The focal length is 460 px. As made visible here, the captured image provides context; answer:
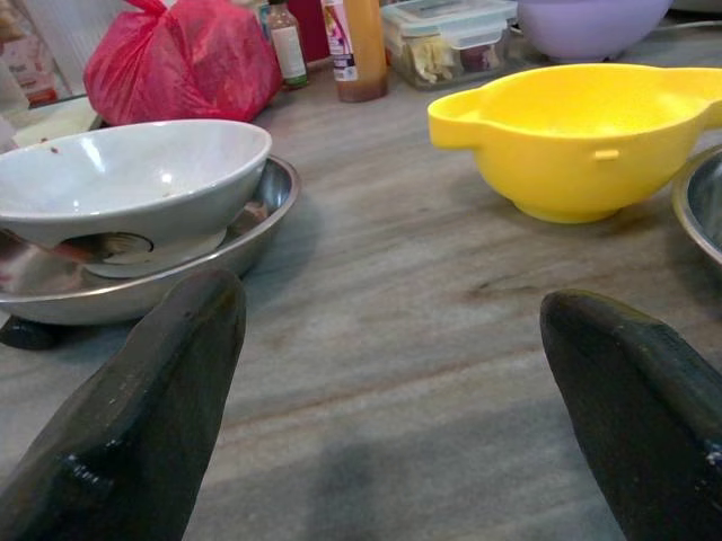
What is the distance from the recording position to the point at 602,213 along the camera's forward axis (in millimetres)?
213

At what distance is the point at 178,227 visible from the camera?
19.8 centimetres

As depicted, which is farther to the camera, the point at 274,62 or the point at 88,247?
the point at 274,62

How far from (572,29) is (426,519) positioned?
0.421 m

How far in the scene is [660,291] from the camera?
0.182 metres

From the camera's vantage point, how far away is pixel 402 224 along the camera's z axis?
0.254m

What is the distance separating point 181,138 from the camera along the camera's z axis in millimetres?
288

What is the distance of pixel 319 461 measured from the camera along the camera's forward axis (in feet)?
0.483

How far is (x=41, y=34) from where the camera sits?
563mm

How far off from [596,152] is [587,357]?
127mm

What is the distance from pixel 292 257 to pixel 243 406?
94 millimetres

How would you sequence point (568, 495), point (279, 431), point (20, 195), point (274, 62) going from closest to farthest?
point (568, 495), point (279, 431), point (20, 195), point (274, 62)

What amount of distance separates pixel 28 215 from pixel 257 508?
0.142 metres

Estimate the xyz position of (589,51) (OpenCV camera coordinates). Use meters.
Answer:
(0.204, -0.195, 0.411)

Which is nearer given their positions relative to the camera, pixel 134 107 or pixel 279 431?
pixel 279 431

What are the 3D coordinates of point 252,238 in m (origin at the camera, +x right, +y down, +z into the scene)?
(-0.049, -0.012, 0.200)

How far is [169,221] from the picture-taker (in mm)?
194

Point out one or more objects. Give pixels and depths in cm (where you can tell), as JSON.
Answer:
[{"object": "white bowl", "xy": [125, 179], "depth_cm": 27.5}, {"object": "yellow bowl", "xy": [575, 134]}]
